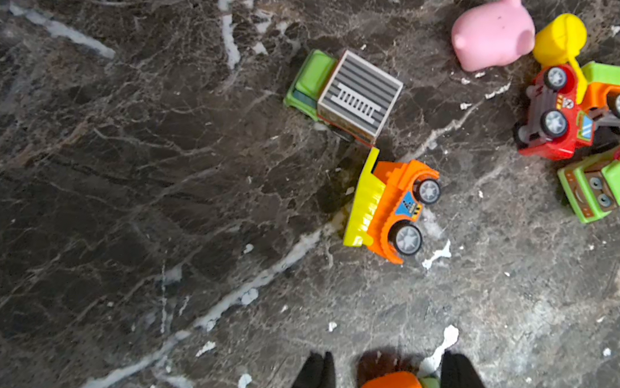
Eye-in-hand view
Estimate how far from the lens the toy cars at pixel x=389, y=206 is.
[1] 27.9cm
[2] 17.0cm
2

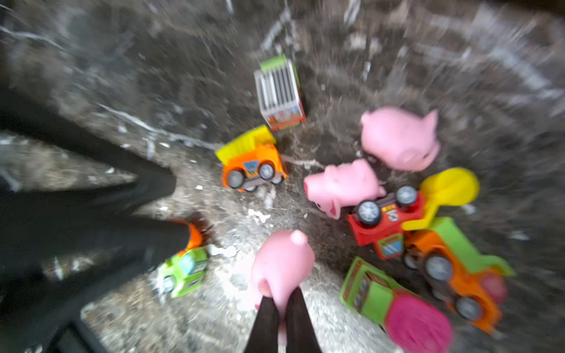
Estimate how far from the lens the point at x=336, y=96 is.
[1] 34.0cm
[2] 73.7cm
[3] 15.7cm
3

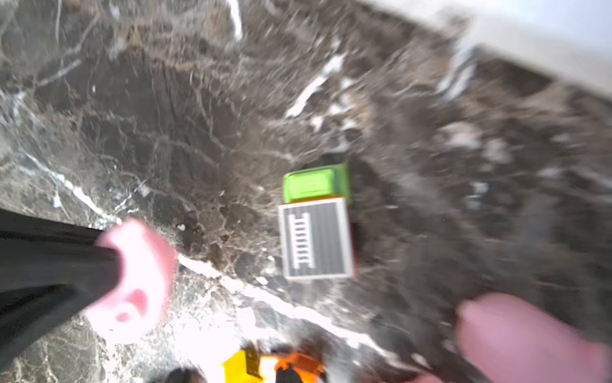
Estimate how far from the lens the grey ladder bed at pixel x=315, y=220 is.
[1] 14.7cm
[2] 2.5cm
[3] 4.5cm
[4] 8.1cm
1

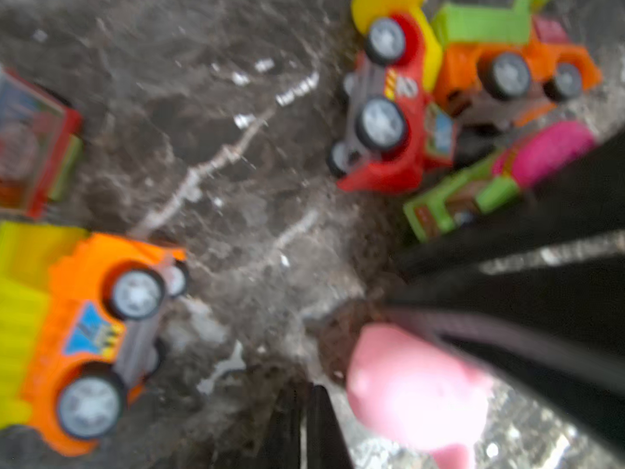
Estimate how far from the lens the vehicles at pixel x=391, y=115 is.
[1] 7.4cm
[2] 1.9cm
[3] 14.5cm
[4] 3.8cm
1

